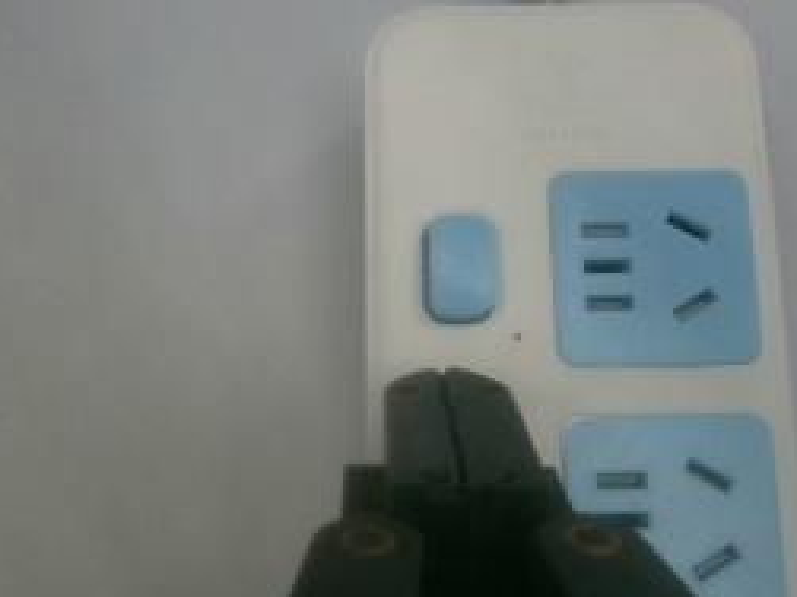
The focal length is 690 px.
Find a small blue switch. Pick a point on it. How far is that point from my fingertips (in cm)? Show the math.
Where the fingertips would meet: at (434, 421), depth ≈ 11.2 cm
Small blue switch: at (458, 236), depth ≈ 11.7 cm
Forward = object depth − fingertip depth = 11.7 − 11.2 = 0.5 cm
Right of the fingertips ≈ 0.5 cm
Down from the fingertips ≈ -3.1 cm
Total distance = √(forward² + right² + down²) = √(0.5² + 0.5² + (-3.1)²) = 3.2 cm
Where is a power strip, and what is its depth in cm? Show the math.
Pixel: (576, 258)
Opposite edges: (371, 337), (783, 330)
Size in pixels = √((783 − 371)² + (337 − 330)²) = 412 px
Real size ≈ 6.9 cm
Depth = focal length × real size / size in pixels = 690 × 6.9 / 412 = 11.6 cm
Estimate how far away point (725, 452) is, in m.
0.112
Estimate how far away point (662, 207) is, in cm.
11.9
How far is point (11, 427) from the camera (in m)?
0.144
